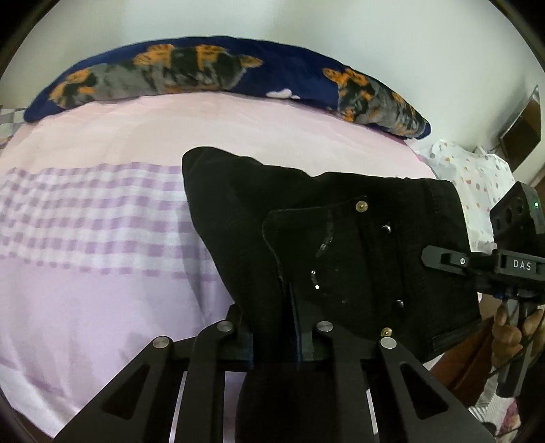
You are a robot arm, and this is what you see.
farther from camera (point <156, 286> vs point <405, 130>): point <405, 130>
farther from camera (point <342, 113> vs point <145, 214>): point <342, 113>
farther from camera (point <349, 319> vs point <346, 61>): point <346, 61>
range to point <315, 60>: 32.6 cm
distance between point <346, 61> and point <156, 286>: 63.6 cm
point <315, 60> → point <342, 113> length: 15.4 cm
